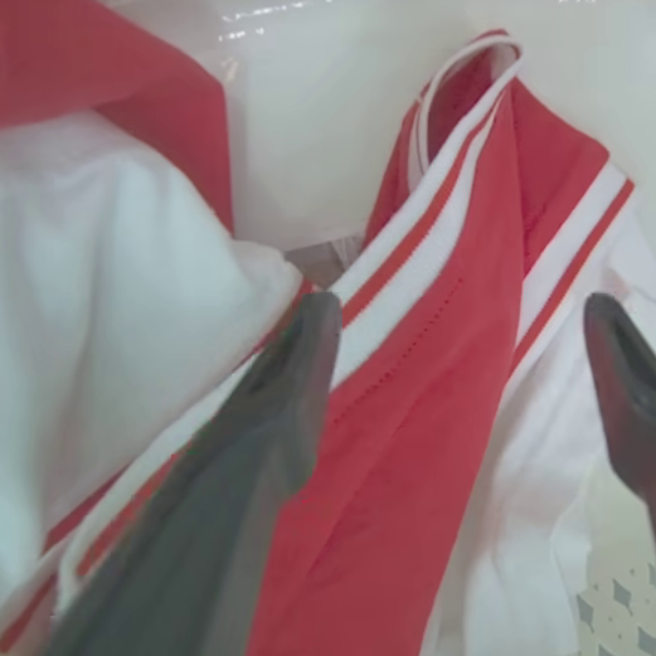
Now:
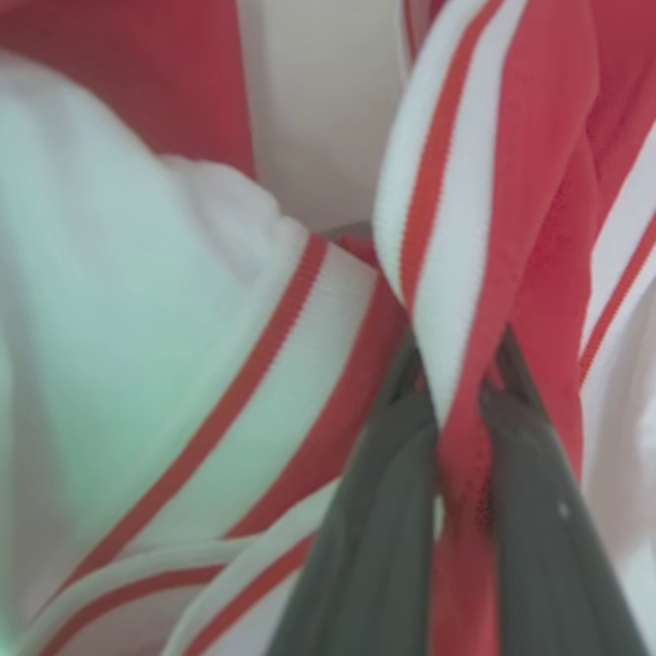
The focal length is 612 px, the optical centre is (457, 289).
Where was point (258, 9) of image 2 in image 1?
[231, 99]
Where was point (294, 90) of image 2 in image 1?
[255, 162]
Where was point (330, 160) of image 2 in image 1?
[281, 220]
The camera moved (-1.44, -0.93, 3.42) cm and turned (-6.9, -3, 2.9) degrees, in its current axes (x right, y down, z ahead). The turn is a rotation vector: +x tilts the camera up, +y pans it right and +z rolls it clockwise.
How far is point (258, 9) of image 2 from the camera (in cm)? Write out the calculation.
Match in image 1: (231, 99)
Lens distortion: small
Corrected for the turn = (231, 99) rotated by (6.9, 3, -2.9) degrees = (246, 31)
Shift in y = 31 - 9 = 22 px
Pixels from centre = 31 - 289 = -258 px
Depth = (focal length * move down - pixels from centre * move ahead) / shift = (612 * (-0.93) - (-258) * 3.42) / 22 = (-569.16 - (-882.36)) / 22 = 313.2 / 22 = 14.2 cm
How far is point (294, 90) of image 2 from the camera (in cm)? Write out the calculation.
Match in image 1: (255, 162)
Lens distortion: small
Corrected for the turn = (255, 162) rotated by (6.9, 3, -2.9) degrees = (276, 95)
Shift in x = 276 - 294 = -18 px
Pixels from centre = 276 - 457 = -181 px
Depth = (focal length * move right - pixels from centre * move ahead) / shift = (612 * (-1.44) - (-181) * 3.42) / (-18) = (-881.28 - (-619.02)) / (-18) = -262.26 / (-18) = 14.6 cm
